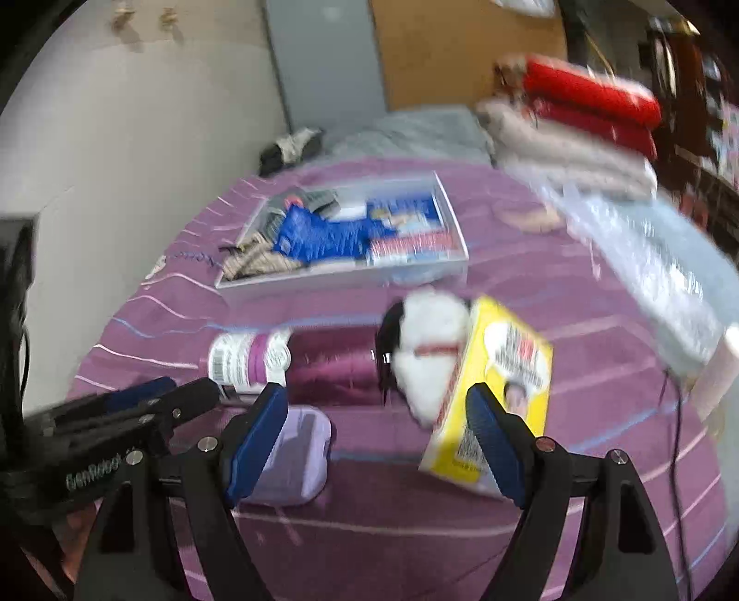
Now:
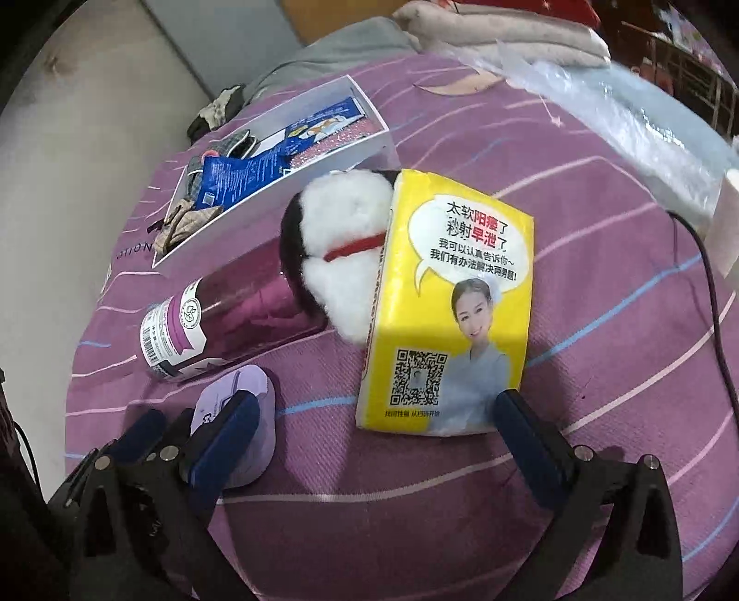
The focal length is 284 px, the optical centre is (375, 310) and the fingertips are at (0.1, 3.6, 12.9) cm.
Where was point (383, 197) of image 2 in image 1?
[464, 320]
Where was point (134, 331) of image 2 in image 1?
[182, 337]
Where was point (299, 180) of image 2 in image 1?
[383, 272]
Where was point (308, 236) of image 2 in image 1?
[405, 334]
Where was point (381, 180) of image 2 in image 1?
[464, 306]
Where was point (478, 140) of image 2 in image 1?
[536, 283]
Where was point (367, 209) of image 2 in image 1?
[453, 325]
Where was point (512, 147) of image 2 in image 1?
[560, 299]
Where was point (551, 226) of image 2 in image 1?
[574, 367]
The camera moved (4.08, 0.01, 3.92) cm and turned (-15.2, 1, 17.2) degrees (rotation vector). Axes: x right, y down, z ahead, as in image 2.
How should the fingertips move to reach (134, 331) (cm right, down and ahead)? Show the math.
In image 1: (182, 337)
Lens distortion: too large to triangulate
Estimated depth ≈ 18.8 cm
Right of the camera ≈ -22.0 cm
Down from the camera ≈ 1.9 cm
From the fingertips = (right, down, depth) − fingertips = (-22.0, 1.9, 18.8) − (0.1, 3.6, 12.9) = (-22.1, -1.7, 5.9) cm
Between the fingers? no
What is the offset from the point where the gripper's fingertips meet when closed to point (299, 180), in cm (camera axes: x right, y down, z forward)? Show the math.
In image 1: (383, 272)
Lens distortion: too large to triangulate
Estimated depth ≈ 20.0 cm
Right of the camera ≈ -6.0 cm
Down from the camera ≈ -10.2 cm
From the fingertips = (right, down, depth) − fingertips = (-6.0, -10.2, 20.0) − (0.1, 3.6, 12.9) = (-6.1, -13.8, 7.1) cm
Between the fingers? no
